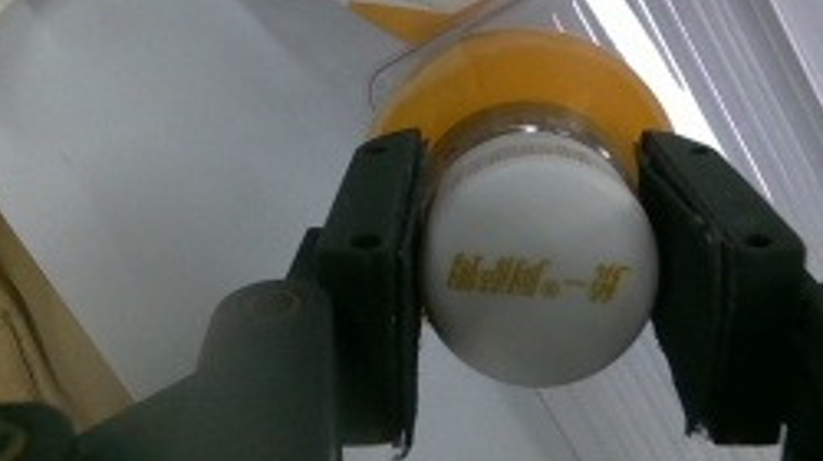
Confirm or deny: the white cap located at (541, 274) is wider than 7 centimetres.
no
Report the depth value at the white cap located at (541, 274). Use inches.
3.4
